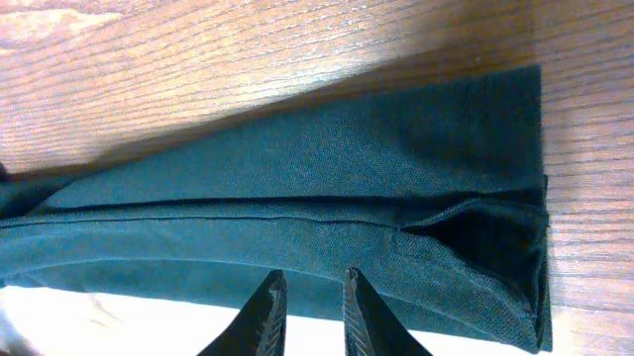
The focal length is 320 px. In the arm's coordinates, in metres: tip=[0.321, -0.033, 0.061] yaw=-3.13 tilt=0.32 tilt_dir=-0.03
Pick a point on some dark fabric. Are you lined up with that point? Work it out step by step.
Dark fabric: at (383, 183)
Spot straight below the gripper: (360, 195)
Error right in the image ≈ 0.011 m
Error up in the image ≈ 0.007 m
Image right, in the arm's axes = (cos(yaw), sin(yaw)) = (cos(-3.13), sin(-3.13)) = (-1.000, -0.012)
Image up, in the arm's axes = (-sin(yaw), cos(yaw)) = (0.012, -1.000)
Move = error right · image right + error up · image up = 0.011 · (-1.000, -0.012) + 0.007 · (0.012, -1.000) = (-0.011, -0.007) m
Goal = tip + move = (0.321, -0.033) + (-0.011, -0.007) = (0.310, -0.040) m
Distance to move = √((-0.011)² + (-0.007)²) = 0.013 m
Lined up (within 0.02 m)? 0.013 < 0.02, so yes
